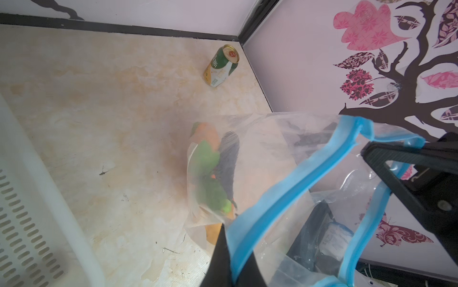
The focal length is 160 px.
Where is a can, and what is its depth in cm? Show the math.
Location: (223, 64)
Opposite edges: (211, 59), (231, 72)
Size in pixels = √((231 − 211)² + (72 − 59)²) = 24 px
Physical size ≈ 6.5 cm
Depth = focal length × physical size / size in pixels = 160 × 6.5 / 24 = 43.3 cm
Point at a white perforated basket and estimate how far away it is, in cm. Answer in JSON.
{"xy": [46, 255], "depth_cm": 23.3}
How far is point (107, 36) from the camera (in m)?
0.374
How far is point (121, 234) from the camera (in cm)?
28.7
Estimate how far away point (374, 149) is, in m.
0.138
